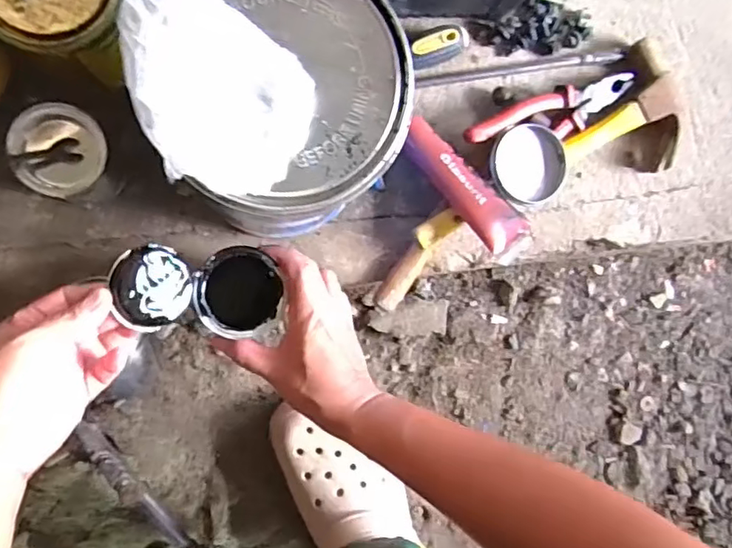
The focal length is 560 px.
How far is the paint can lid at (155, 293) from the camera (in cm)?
40.3
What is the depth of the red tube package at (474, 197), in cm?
53.4
